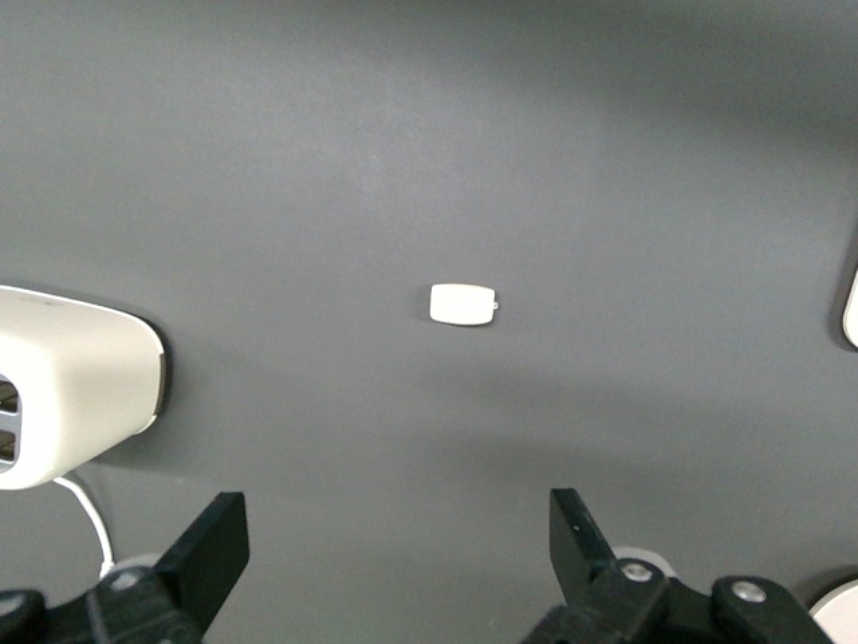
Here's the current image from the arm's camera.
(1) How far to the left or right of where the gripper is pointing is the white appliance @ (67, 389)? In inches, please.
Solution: Around 11.3 inches to the left.
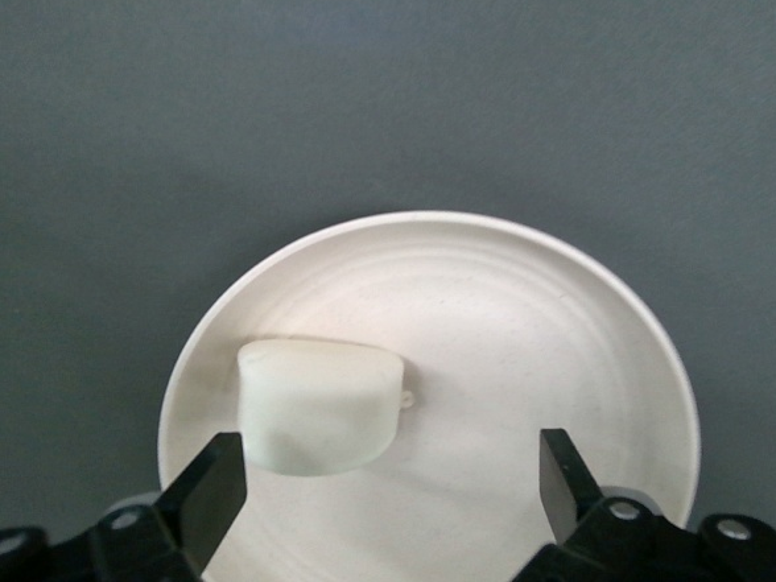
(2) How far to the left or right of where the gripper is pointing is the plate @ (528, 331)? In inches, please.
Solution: Around 2.0 inches to the right.
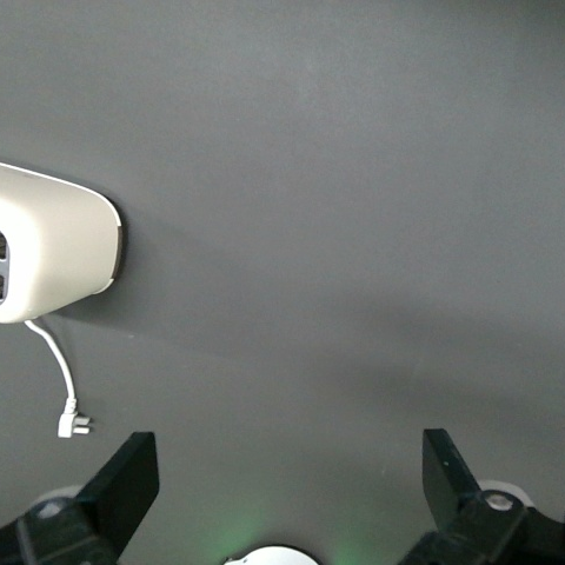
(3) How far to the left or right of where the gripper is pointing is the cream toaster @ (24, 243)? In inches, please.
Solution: Around 10.5 inches to the left.
